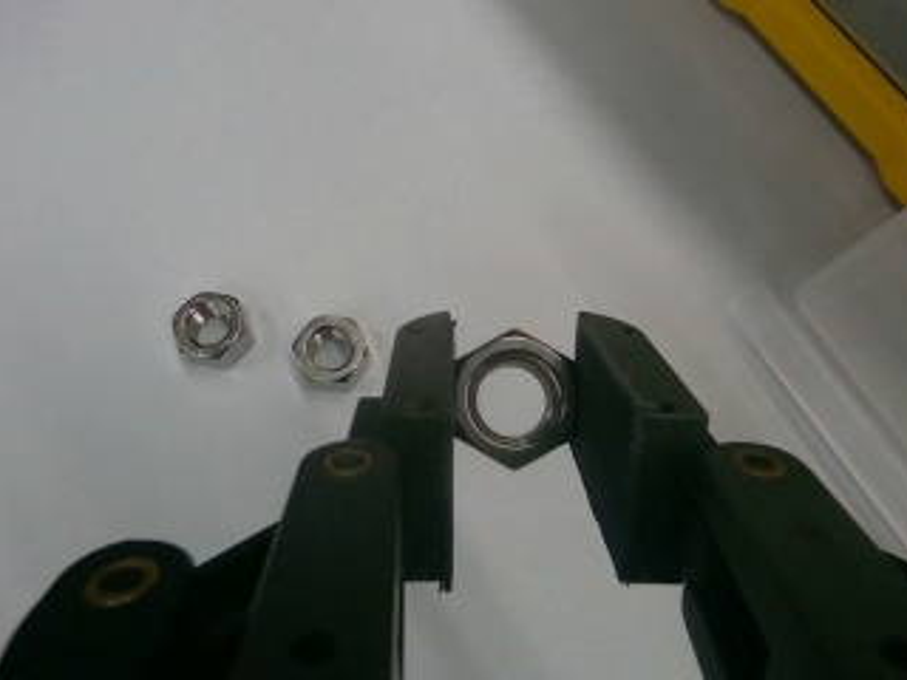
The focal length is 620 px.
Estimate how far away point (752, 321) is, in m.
0.209
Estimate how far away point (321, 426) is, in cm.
19.0
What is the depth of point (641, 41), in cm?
24.6
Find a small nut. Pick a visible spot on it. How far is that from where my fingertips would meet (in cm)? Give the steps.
Where the fingertips would meet: at (506, 375), depth ≈ 11.2 cm
Small nut: at (213, 338), depth ≈ 19.6 cm
Ahead = object depth - fingertip depth = 19.6 - 11.2 = 8.4 cm
Right of the fingertips ≈ -8.6 cm
Down from the fingertips ≈ -0.7 cm
Total distance = √(ahead² + right² + down²) = √(8.4² + (-8.6)² + (-0.7)²) = 12.0 cm
